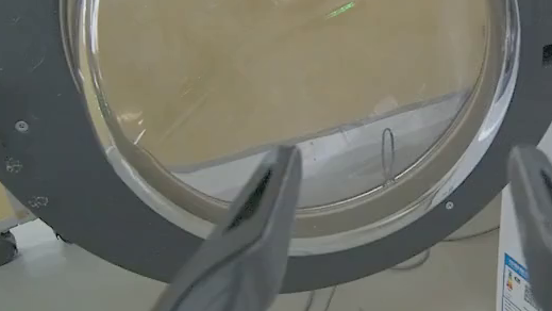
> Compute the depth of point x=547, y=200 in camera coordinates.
Maybe 8.1 cm.
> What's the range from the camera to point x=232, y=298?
Depth: 8.1 cm.
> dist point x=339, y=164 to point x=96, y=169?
It's about 17.1 cm.
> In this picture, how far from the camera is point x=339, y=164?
It's 38.3 cm away.
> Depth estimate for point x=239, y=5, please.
About 33.7 cm.
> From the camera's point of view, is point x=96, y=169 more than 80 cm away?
No.
